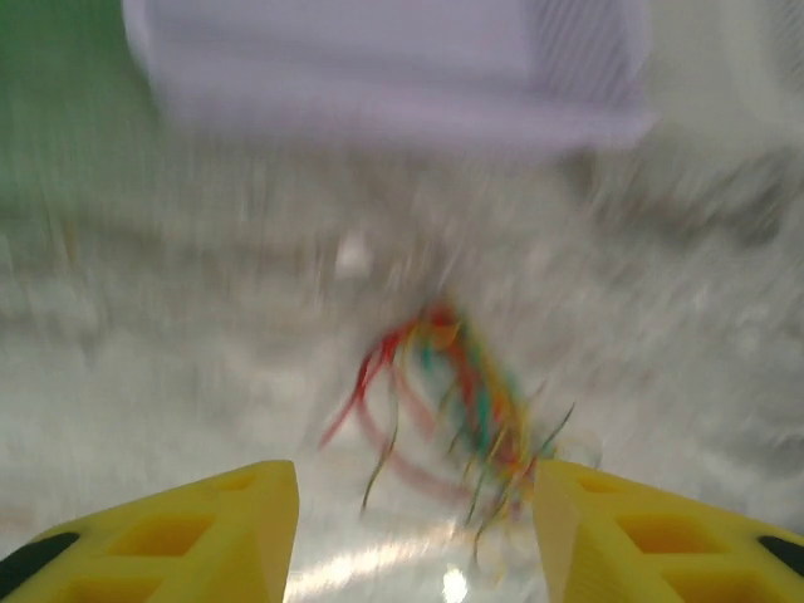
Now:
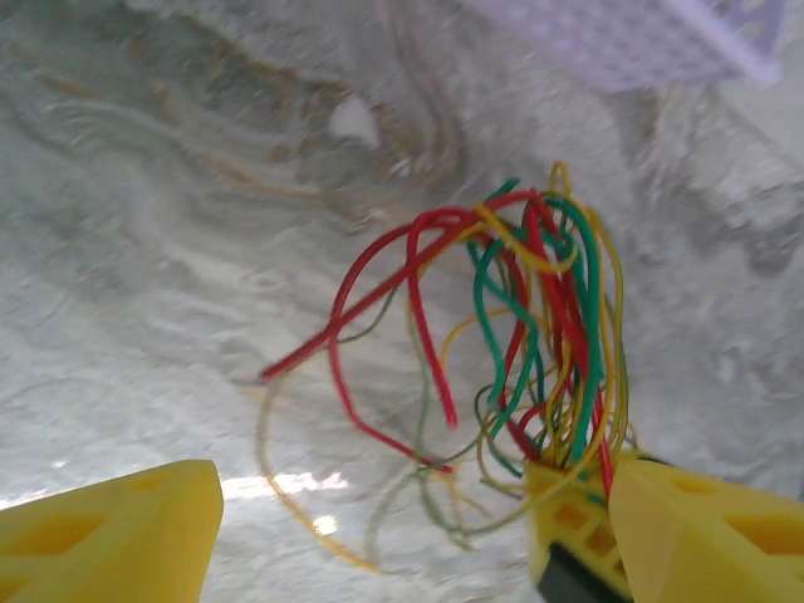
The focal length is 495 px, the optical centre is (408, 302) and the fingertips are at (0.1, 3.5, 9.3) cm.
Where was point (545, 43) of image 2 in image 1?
[474, 149]
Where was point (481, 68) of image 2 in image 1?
[435, 180]
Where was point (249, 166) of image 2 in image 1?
[289, 315]
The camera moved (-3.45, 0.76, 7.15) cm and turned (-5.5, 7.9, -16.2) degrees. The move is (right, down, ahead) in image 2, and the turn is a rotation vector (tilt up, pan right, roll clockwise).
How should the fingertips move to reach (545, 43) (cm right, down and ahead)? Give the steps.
Match in image 1: (474, 149)
Lens distortion: small
Corrected for the turn = (474, 149) rotated by (5.5, -7.9, 16.2) degrees = (455, 114)
Shift in x = 455 - 545 = -90 px
Pixels from centre = 455 - 408 = 47 px
Depth = (focal length × move right - pixels from centre × move ahead) / shift = (495 × (-3.45) - 47 × 7.15) / (-90) = (-1707.75 - 336.05) / (-90) = -2043.8 / (-90) = 22.7 cm
Right of the camera ≈ 6.4 cm
Down from the camera ≈ -12.0 cm
From the fingertips = (right, down, depth) - fingertips = (6.4, -12.0, 22.7) - (0.1, 3.5, 9.3) = (6.3, -15.5, 13.4) cm
Would the fingertips close on that exact spot? no
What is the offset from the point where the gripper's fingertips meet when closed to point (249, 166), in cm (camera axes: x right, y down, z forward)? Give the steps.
Match in image 1: (289, 315)
Lens distortion: small
Corrected for the turn = (289, 315) rotated by (5.5, -7.9, 16.2) degrees = (222, 222)
Shift in y = 222 - 166 = 56 px
Pixels from centre = 222 - 302 = -80 px
Depth = (focal length × move down - pixels from centre × move ahead) / shift = (495 × 0.76 - (-80) × 7.15) / 56 = (376.2 - (-572)) / 56 = 948.2 / 56 = 16.9 cm
Right of the camera = (x - centre x) × depth / focal length = (249 - 408) × 16.9 / 495 = -5.4 cm
Down from the camera = (y - centre y) × depth / focal length = (166 - 302) × 16.9 / 495 = -4.6 cm
From the fingertips = (right, down, depth) - fingertips = (-5.4, -4.6, 16.9) - (0.1, 3.5, 9.3) = (-5.5, -8.1, 7.6) cm
Would the fingertips close on that exact spot? no
